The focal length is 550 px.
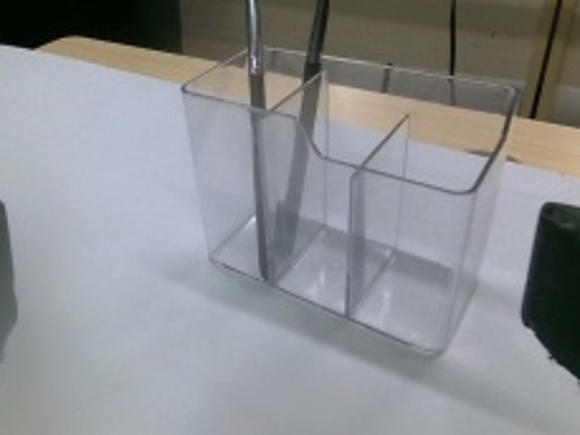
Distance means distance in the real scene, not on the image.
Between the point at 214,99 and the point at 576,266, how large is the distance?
0.17 m

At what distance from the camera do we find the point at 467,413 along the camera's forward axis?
0.742ft

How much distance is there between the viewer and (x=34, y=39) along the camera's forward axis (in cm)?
118.1

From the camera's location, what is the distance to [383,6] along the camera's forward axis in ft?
4.80

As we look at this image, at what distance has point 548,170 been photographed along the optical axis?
13.95 inches

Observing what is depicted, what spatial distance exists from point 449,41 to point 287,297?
1332mm

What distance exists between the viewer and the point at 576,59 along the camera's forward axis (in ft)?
4.47

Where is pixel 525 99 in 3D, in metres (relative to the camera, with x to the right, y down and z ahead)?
(0.592, -0.302, 1.465)

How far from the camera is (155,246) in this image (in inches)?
12.12

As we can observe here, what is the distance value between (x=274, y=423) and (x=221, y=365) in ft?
0.12

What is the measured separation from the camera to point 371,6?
1.48 metres

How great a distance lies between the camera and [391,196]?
0.21 metres

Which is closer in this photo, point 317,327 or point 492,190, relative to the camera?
point 492,190

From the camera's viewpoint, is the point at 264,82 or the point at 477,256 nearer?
the point at 477,256

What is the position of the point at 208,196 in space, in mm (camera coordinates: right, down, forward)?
(-40, -11, 266)

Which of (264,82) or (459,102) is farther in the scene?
(264,82)

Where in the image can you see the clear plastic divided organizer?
(419, 251)

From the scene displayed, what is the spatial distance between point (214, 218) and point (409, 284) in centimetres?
9.9
